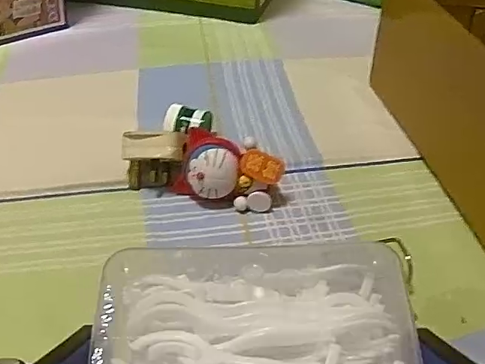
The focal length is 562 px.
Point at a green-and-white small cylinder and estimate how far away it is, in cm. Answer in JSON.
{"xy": [189, 115], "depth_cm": 44.7}
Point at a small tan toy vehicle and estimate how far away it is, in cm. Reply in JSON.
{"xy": [151, 159], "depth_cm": 40.4}
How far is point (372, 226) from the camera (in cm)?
40.8
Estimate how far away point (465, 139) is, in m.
0.396
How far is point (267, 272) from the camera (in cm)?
14.7
